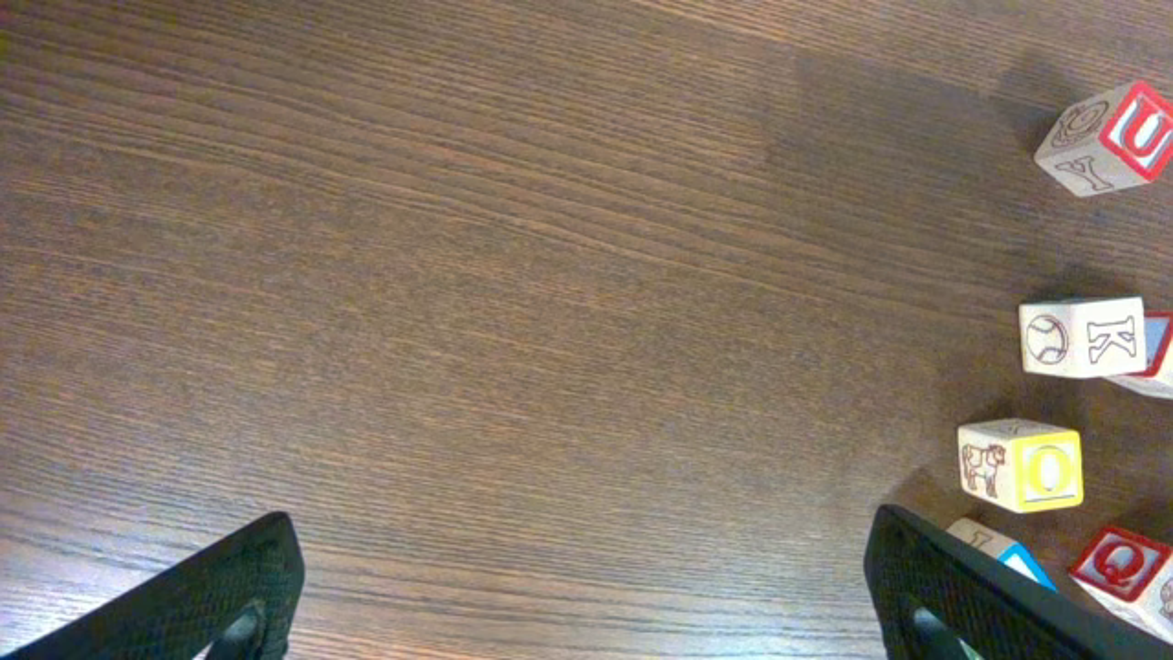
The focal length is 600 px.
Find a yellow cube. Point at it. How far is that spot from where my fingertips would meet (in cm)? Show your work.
Where the fingertips would meet: at (582, 541), depth ≈ 9.5 cm
Yellow cube: at (1021, 464), depth ≈ 23.7 cm
Forward = object depth - fingertip depth = 23.7 - 9.5 = 14.2 cm
Right of the fingertips ≈ 17.5 cm
Down from the fingertips ≈ 2.0 cm
Straight-line distance = √(forward² + right² + down²) = √(14.2² + 17.5² + 2.0²) = 22.6 cm
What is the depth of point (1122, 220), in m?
0.27
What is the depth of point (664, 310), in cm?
25.4
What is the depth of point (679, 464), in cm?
25.5
